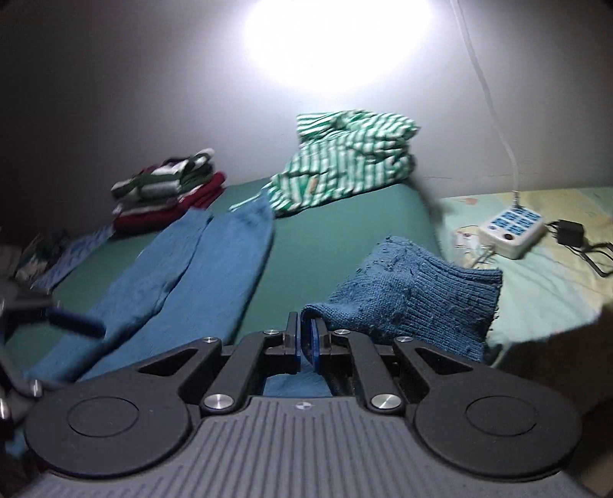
1. Estimate the camera's range to the spot at pixel 240,192. (Unit: inches) Answer in a sentence.
In camera coordinates, the spot at pixel 240,192 has a depth of 26.6 inches.
2. Which one is farther, camera-wise: the spot at pixel 303,184 or the spot at pixel 260,182? Answer in a sentence.
Depth comparison of the spot at pixel 303,184 and the spot at pixel 260,182: the farther is the spot at pixel 260,182.
3. The spot at pixel 454,249: less than 15 inches from camera? Write 1 for yes and 0 for no.
0
4. What is the distance between the camera and the spot at pixel 370,145? (Unit: inches) Answer in a sentence.
The range from the camera to the spot at pixel 370,145 is 19.2 inches.
